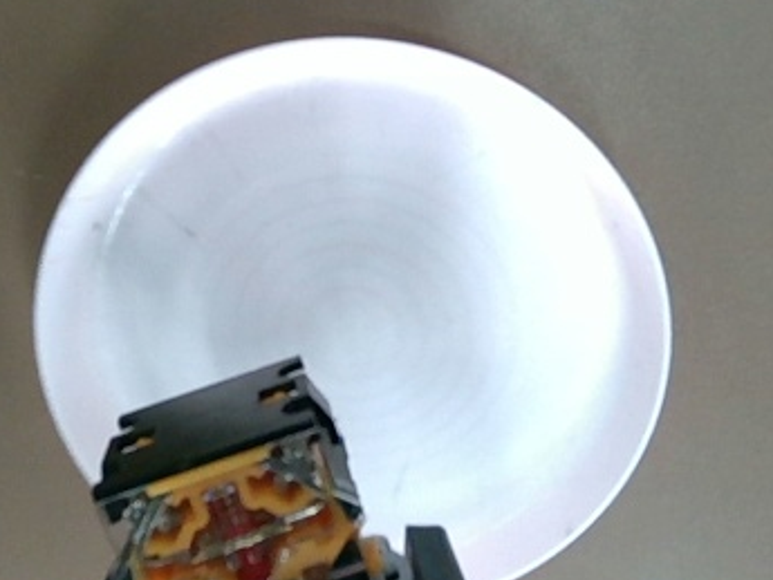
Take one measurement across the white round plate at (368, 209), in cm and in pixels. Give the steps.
Physical span: about 17.9 cm
Opposite edges: (61, 206), (665, 382)
Apparent span = sqrt((665 - 61)^2 + (382 - 206)^2) = 629 px
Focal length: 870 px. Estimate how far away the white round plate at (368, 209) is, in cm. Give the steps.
Distance from the camera = focal length * physical span / apparent span = 870 * 17.9 / 629 = 24.8 cm
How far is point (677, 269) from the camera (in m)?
0.26
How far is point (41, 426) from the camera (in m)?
0.29
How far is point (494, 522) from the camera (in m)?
0.28
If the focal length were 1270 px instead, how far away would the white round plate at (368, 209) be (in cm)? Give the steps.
Distance from the camera = focal length * physical span / apparent span = 1270 * 17.9 / 629 = 36.1 cm
